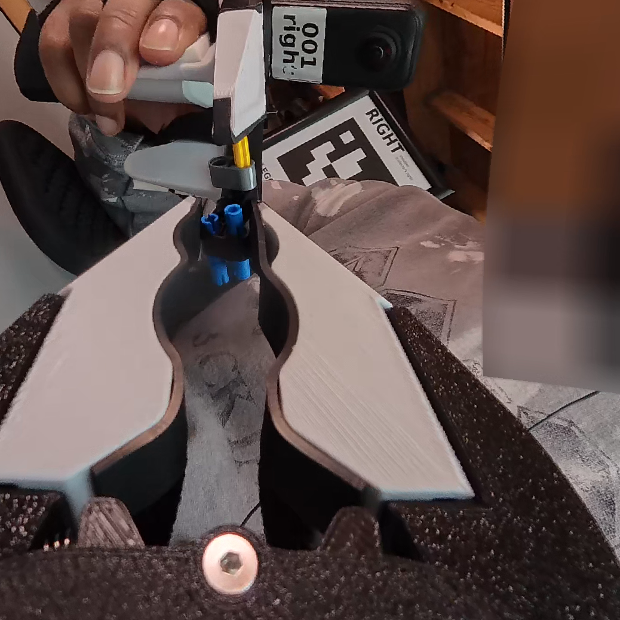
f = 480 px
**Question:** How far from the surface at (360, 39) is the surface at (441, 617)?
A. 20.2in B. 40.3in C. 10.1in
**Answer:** C

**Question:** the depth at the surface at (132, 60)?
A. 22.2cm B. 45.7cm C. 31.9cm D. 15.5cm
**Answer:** D

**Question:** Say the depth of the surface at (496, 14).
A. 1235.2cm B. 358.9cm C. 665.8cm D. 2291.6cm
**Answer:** B

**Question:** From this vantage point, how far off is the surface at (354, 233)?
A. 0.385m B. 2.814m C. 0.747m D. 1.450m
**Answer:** A

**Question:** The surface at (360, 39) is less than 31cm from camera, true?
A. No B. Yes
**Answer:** B

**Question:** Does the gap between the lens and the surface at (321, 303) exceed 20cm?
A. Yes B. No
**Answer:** B

